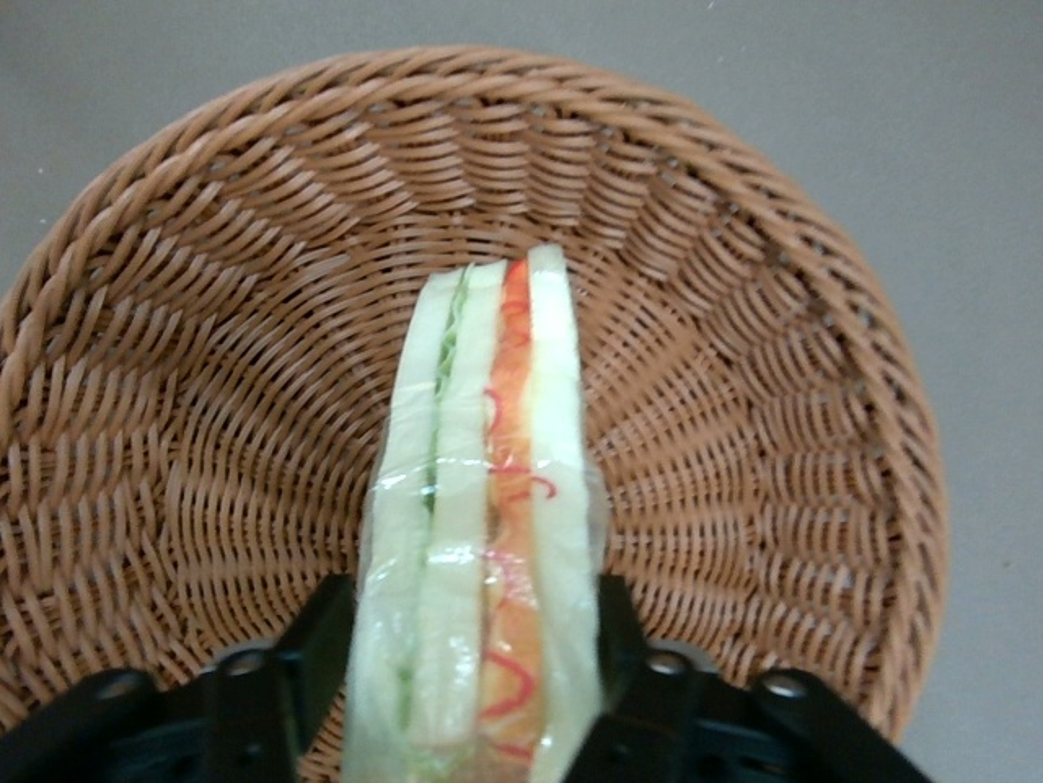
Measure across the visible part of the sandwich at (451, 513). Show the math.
Physical size: about 5.6 cm
Edge pixels: (366, 513), (606, 515)
Apparent size = sqrt((606 - 366)^2 + (515 - 513)^2) = 240 px
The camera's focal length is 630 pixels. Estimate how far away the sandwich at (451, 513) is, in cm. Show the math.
Depth = focal length * physical size / apparent size = 630 * 5.6 / 240 = 14.7 cm
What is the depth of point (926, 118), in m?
0.23
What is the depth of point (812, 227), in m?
0.18
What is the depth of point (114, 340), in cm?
19.6
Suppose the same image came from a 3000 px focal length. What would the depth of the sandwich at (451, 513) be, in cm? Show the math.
Depth = focal length * physical size / apparent size = 3000 * 5.6 / 240 = 70.0 cm
